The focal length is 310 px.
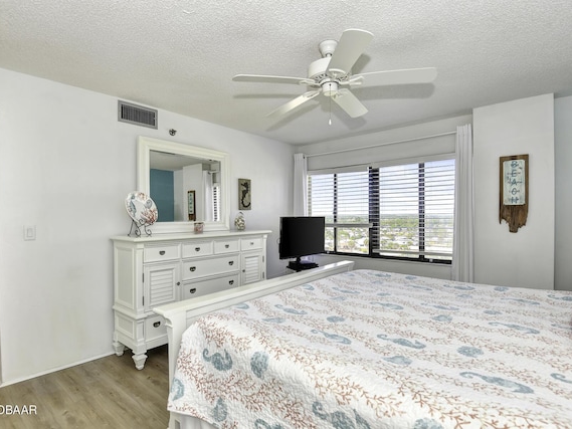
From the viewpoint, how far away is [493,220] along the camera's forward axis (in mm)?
3226

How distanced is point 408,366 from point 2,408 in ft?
8.48

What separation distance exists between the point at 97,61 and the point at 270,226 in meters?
2.90

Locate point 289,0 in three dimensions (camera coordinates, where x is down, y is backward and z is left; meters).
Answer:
(-1.09, -1.59, -0.01)

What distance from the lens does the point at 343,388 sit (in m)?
1.06

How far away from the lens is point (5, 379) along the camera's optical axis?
7.46ft

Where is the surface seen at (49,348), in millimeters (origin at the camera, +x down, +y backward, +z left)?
(1087, -2484, 1923)

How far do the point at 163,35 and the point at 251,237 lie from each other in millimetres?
2226

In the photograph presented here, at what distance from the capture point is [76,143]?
264cm

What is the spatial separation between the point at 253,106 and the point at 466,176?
2347mm

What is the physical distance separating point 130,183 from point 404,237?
3.19 meters

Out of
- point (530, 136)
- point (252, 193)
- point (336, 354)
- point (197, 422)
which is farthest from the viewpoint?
point (252, 193)

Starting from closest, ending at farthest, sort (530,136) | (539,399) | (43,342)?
(539,399), (43,342), (530,136)

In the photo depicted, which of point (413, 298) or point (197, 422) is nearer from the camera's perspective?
point (197, 422)

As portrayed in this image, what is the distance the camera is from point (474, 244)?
3310mm

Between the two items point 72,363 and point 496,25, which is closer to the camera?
point 496,25

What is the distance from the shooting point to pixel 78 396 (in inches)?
85.1

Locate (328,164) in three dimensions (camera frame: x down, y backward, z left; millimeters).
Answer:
(-745, -4630, -621)

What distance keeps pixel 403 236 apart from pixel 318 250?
3.54 ft

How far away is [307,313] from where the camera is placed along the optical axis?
5.74ft

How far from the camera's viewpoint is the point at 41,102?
2451mm

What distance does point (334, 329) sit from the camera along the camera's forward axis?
1.53m

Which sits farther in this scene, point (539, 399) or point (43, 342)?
point (43, 342)
